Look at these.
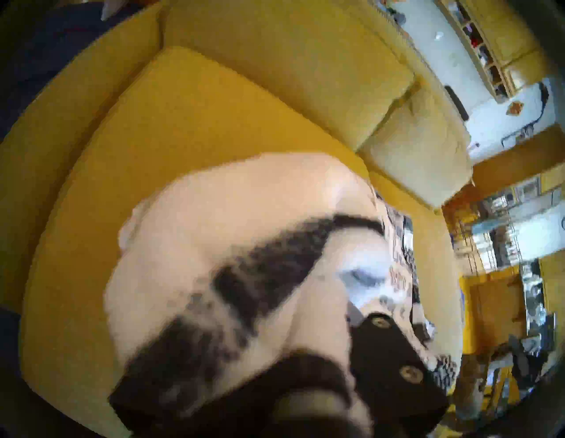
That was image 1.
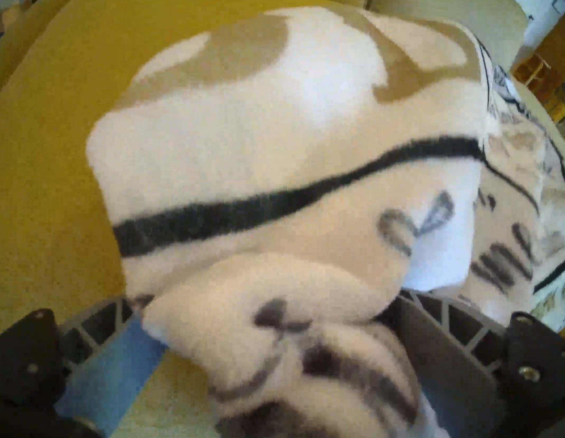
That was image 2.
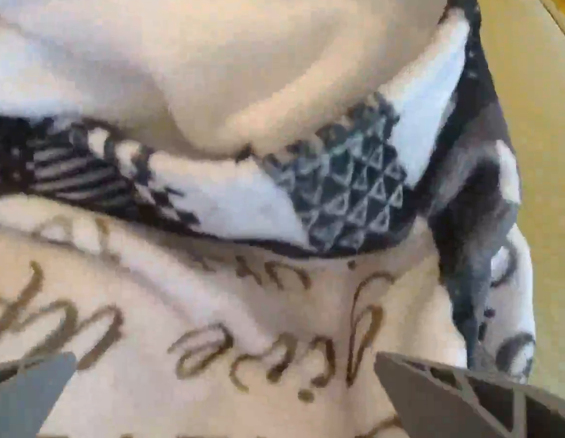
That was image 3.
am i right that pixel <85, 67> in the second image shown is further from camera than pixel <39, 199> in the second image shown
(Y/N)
Y.
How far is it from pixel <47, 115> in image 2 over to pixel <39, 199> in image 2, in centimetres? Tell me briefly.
About 8.6 cm, straight-line.
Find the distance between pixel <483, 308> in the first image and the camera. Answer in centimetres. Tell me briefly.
Depth: 293.0 cm.
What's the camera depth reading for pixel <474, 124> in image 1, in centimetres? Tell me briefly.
Depth: 233.2 cm.
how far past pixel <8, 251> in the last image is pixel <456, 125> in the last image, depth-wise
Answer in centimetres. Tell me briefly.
Close to 3.1 cm.
